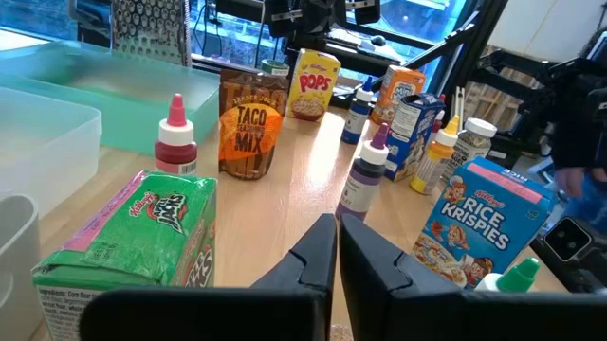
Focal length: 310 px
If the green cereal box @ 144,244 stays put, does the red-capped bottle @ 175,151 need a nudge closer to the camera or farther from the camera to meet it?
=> closer
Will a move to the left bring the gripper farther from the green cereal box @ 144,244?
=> No.
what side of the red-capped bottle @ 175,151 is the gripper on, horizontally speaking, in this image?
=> right
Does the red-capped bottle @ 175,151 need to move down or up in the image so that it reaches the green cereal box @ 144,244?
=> down
